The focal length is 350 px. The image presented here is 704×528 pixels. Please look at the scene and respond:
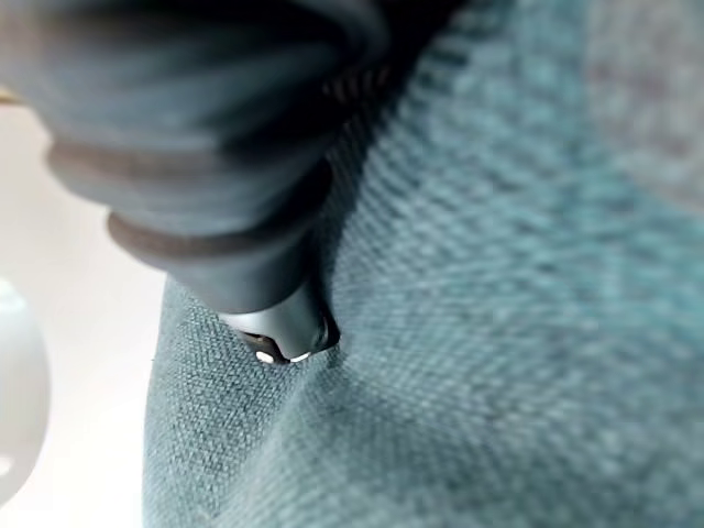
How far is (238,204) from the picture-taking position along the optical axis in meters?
0.070

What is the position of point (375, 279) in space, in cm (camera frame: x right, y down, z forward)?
(0.9, 0.0, 8.0)

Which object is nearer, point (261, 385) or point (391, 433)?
point (391, 433)

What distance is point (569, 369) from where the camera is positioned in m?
0.054

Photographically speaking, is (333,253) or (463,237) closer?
(463,237)

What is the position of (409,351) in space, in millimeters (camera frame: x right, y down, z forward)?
(15, 15, 72)

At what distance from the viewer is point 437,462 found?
6.5 centimetres

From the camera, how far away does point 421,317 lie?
0.070m

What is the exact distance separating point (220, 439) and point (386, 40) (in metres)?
0.106

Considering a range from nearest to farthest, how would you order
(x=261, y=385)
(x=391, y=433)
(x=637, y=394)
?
(x=637, y=394) < (x=391, y=433) < (x=261, y=385)

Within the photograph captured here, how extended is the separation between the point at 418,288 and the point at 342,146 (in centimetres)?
3.4

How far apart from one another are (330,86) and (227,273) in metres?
0.047

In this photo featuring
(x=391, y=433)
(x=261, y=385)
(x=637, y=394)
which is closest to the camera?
(x=637, y=394)

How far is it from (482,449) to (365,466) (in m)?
0.024

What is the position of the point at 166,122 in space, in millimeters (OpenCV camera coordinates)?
(-29, -27, 58)

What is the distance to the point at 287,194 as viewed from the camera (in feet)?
0.227

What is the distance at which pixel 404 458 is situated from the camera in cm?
6.9

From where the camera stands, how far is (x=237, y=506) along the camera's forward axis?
8.9 centimetres

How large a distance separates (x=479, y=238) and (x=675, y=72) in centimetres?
3.2

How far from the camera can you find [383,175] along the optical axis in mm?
70

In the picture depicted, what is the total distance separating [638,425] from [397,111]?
62 millimetres

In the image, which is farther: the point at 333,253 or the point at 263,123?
the point at 333,253

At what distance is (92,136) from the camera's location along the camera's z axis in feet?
0.204
